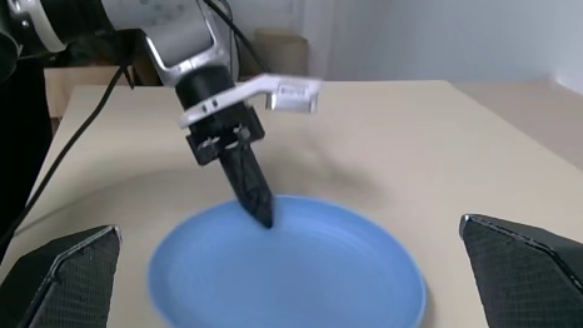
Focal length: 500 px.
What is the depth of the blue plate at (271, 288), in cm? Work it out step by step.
Real size ≈ 18.5 cm
Edges: (149, 288), (423, 288)
Size in pixels = 423 - 149 = 274 px
Depth = focal length * real size / size in pixels = 500 * 18.5 / 274 = 33.8 cm
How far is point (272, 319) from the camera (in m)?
0.325
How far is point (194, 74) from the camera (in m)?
0.394
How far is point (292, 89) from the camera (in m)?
0.392
